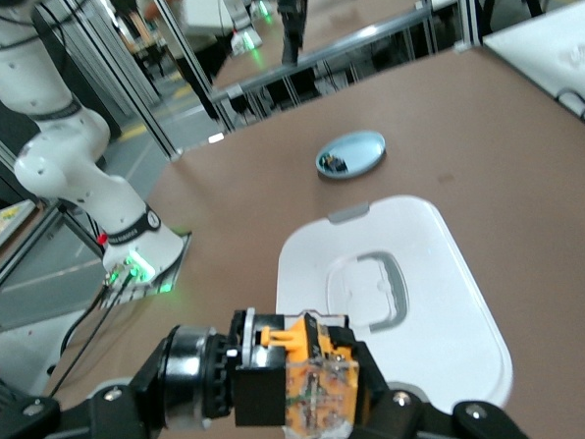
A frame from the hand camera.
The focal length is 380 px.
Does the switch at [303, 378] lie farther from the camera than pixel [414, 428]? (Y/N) Y
